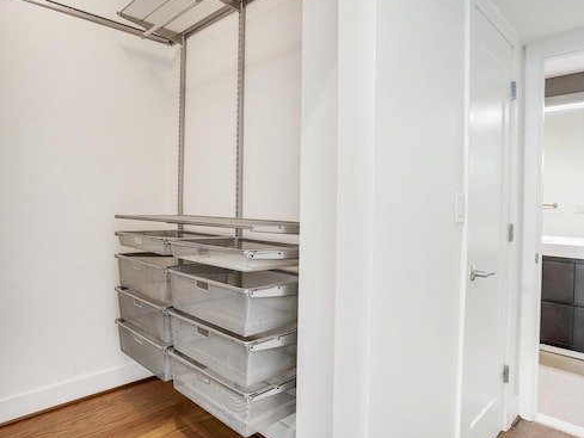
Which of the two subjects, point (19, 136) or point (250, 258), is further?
point (19, 136)

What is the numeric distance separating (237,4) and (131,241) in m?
1.42

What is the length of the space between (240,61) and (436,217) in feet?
4.40

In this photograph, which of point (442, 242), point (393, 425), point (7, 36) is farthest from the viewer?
point (7, 36)

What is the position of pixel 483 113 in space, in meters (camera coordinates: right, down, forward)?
(0.84, -0.47, 1.72)

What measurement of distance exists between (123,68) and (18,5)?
0.59 metres

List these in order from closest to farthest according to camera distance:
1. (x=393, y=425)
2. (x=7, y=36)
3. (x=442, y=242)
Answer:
1. (x=393, y=425)
2. (x=442, y=242)
3. (x=7, y=36)

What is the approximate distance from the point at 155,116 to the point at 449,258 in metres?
1.98

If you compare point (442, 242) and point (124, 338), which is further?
point (124, 338)

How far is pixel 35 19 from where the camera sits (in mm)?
1902

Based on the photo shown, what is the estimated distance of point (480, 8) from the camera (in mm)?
1648

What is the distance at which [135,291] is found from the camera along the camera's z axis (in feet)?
6.69

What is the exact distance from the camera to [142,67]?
7.76ft

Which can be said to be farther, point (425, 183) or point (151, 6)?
point (151, 6)

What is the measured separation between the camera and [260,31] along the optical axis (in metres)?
1.96

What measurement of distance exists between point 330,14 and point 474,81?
2.49 feet

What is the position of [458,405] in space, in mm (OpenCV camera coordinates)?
(657, 742, 1577)

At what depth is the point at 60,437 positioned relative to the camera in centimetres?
179

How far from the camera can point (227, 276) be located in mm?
1837

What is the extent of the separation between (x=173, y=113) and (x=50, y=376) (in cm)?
174

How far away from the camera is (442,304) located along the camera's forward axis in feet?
4.76

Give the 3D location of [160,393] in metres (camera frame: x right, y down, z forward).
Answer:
(-0.80, 1.05, 2.26)

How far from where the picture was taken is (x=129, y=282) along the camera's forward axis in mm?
2071
